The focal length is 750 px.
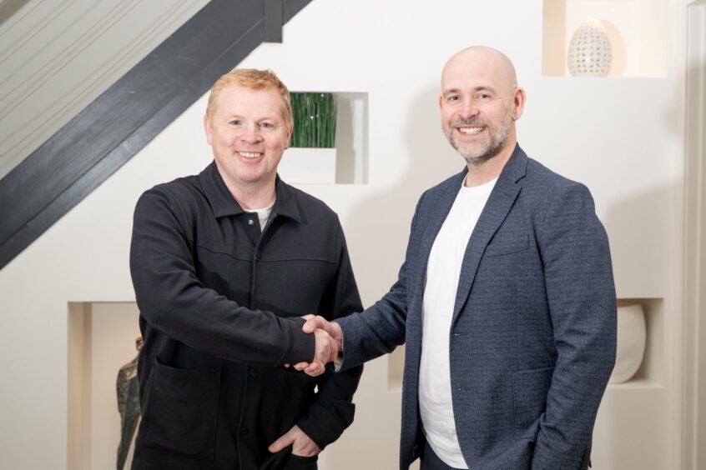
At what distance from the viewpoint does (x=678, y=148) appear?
9.06ft

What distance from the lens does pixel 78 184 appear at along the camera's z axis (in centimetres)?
265

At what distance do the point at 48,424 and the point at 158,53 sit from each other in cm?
138

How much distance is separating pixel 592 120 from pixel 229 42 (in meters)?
1.36

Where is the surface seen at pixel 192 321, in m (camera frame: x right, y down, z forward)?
(-0.34, 0.19, 1.61)

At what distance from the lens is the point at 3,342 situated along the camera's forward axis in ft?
8.60

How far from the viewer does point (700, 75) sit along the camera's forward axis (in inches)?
107

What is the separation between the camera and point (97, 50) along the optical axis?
109 inches

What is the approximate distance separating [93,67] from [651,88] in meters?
2.07

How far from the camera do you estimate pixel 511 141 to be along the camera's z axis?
1.73 meters

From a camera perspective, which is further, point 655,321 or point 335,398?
point 655,321

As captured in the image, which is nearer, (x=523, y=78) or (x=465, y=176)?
(x=465, y=176)

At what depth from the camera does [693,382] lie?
276cm

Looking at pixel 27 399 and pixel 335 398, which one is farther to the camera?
pixel 27 399

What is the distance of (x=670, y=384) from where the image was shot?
2807 mm

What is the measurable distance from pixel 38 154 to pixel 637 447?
2454 millimetres

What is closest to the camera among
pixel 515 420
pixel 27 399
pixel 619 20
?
pixel 515 420

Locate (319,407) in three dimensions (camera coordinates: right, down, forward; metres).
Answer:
(-0.08, 0.43, 1.85)

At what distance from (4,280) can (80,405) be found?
1.96 ft

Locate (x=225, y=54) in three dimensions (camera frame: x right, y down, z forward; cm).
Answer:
(-46, -65, 269)

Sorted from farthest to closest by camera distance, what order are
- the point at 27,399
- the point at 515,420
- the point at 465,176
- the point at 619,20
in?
the point at 619,20 > the point at 27,399 > the point at 465,176 > the point at 515,420

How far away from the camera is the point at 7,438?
262cm

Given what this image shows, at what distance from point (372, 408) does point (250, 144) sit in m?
1.33
